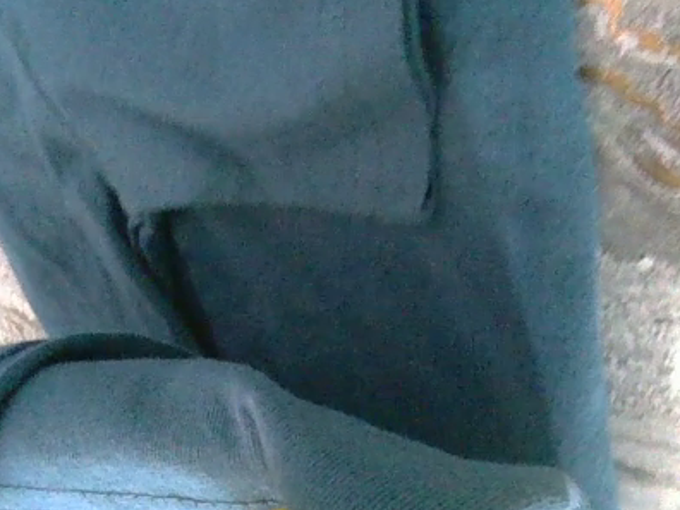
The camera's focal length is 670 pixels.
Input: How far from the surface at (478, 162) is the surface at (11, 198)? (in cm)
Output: 16.8
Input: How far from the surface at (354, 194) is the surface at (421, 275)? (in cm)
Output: 2.4
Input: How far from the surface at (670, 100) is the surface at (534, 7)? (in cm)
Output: 2.8
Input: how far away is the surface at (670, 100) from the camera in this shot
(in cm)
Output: 11.5
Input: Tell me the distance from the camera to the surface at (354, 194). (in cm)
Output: 14.9
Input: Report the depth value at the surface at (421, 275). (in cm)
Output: 15.4
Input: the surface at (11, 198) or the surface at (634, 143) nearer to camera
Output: surface at (634, 143)
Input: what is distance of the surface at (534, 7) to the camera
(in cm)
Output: 11.6
